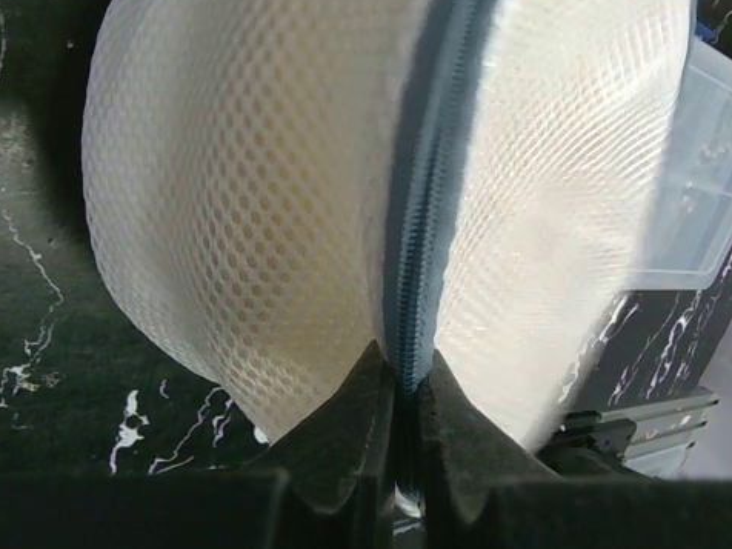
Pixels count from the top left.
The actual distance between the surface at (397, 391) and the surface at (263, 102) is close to 60 millimeters.
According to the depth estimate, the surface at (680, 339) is 577 millimeters from the camera.
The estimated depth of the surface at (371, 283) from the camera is 123 millimeters.
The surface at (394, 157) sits 113 millimeters from the camera.
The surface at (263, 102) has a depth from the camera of 128 millimeters.
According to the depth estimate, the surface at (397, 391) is 114 millimeters from the camera.
